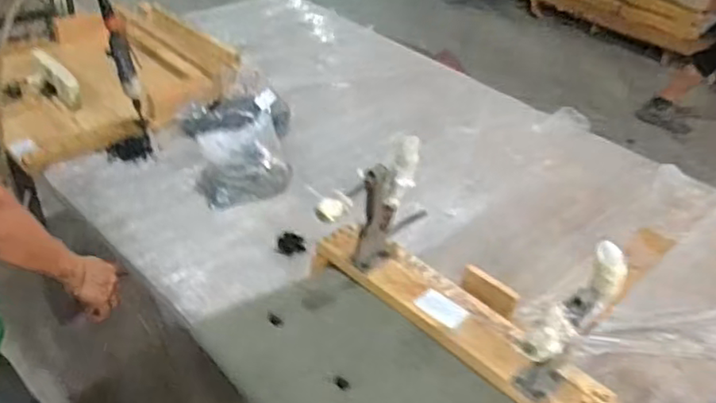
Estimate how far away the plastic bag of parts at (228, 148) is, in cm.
135.4
